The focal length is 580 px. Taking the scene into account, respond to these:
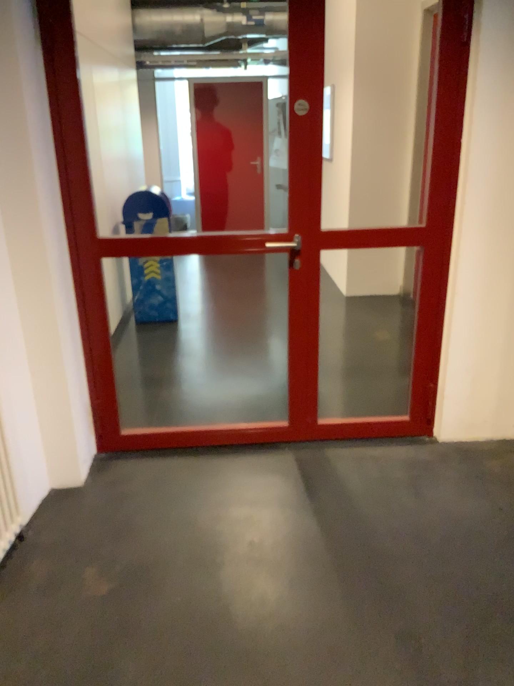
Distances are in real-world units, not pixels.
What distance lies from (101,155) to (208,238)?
2090mm

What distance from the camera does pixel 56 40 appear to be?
7.68 feet

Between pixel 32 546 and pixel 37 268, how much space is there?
111 centimetres

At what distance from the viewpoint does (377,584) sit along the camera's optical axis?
6.78 ft

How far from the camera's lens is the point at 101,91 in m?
4.35

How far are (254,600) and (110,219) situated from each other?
10.2 feet

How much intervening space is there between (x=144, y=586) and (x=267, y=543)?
1.61 feet

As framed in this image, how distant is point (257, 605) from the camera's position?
1981 millimetres

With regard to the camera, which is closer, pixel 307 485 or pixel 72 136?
pixel 72 136

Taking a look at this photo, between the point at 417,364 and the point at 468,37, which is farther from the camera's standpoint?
the point at 417,364

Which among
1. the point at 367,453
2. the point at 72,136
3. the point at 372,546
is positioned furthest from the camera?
the point at 367,453

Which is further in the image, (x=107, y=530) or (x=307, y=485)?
(x=307, y=485)

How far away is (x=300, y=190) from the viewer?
101 inches

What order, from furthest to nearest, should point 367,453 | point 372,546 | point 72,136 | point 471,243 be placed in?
point 367,453 → point 471,243 → point 72,136 → point 372,546

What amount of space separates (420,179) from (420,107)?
0.31 m

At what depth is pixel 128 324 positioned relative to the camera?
4.74 meters

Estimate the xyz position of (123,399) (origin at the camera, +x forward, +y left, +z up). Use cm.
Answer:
(347, 80, -38)

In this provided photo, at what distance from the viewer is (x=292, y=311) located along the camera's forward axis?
276 centimetres

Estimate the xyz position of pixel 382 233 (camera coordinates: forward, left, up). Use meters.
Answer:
(2.66, -0.58, 0.47)

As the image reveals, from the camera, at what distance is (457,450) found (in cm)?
289

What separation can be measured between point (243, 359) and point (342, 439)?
4.14 ft

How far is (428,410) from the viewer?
2.96 meters

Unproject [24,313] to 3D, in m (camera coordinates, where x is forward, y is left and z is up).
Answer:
(2.34, 0.94, 0.09)
